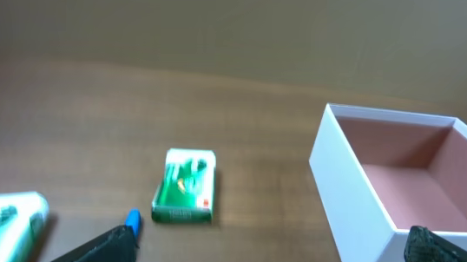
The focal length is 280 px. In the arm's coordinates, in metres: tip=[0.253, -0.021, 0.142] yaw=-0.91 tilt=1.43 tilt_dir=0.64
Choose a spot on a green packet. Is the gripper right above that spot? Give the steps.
Green packet: pixel (183, 197)
Spot straight below the gripper: below the image
Error right in the image ~ -0.065 m
Error up in the image ~ 0.138 m
Image right, in the arm's axes = (cos(yaw), sin(yaw)) = (cos(-0.91), sin(-0.91)) = (0.614, -0.790)
Image up, in the arm's axes = (-sin(yaw), cos(yaw)) = (0.790, 0.614)
Move = error right * image right + error up * image up = -0.065 * (0.614, -0.790) + 0.138 * (0.790, 0.614) = (0.069, 0.136) m
Target = tip + move = (0.253, -0.021) + (0.069, 0.136) = (0.322, 0.115) m
Distance to move = sqrt(0.069**2 + 0.136**2) = 0.153 m
Lined up (within 0.02 m)? 0.153 >= 0.02, so no
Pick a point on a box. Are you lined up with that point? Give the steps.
Box: pixel (409, 171)
Spot straight below the gripper: below the image
Error right in the image ~ 0.234 m
Error up in the image ~ 0.263 m
Image right, in the arm's axes = (cos(yaw), sin(yaw)) = (cos(-0.91), sin(-0.91)) = (0.614, -0.790)
Image up, in the arm's axes = (-sin(yaw), cos(yaw)) = (0.790, 0.614)
Move = error right * image right + error up * image up = 0.234 * (0.614, -0.790) + 0.263 * (0.790, 0.614) = (0.351, -0.023) m
Target = tip + move = (0.253, -0.021) + (0.351, -0.023) = (0.604, -0.044) m
Distance to move = sqrt(0.351**2 + (-0.023)**2) = 0.352 m
Lined up (within 0.02 m)? 0.352 >= 0.02, so no
